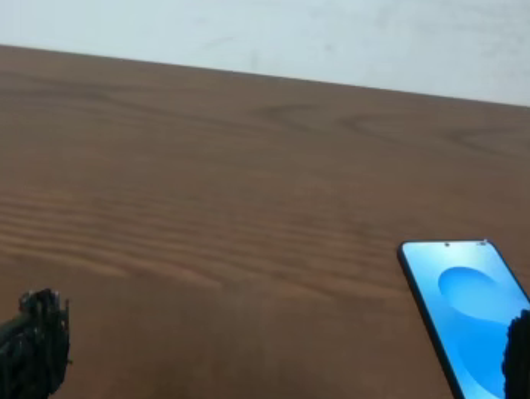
**Current distance from fingertips to the phone located at (471, 296) in centimetres? Tell me briefly.**
26.6 cm, roughly.

